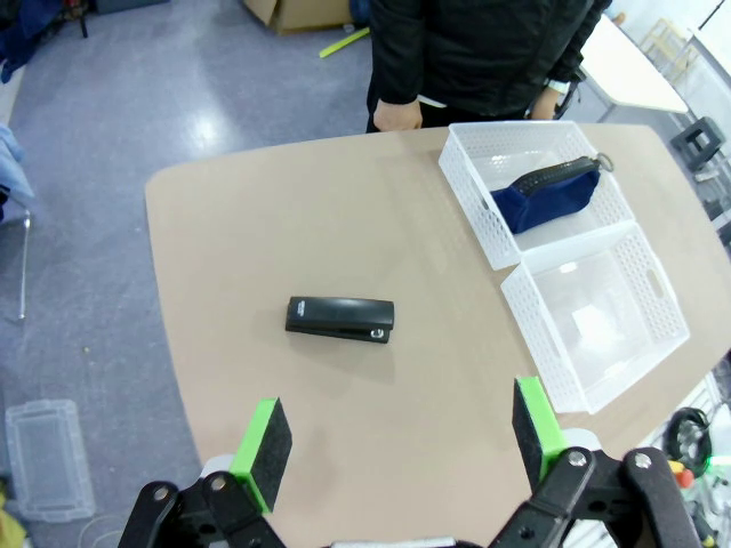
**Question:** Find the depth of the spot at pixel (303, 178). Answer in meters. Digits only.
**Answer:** 0.545

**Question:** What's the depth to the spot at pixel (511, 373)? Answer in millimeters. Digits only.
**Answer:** 504

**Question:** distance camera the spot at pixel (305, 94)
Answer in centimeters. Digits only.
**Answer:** 184.5

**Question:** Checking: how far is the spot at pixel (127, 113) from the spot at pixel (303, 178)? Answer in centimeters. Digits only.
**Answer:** 158.4

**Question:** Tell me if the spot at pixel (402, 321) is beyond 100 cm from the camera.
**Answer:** No.

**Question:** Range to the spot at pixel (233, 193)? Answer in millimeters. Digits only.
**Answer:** 510

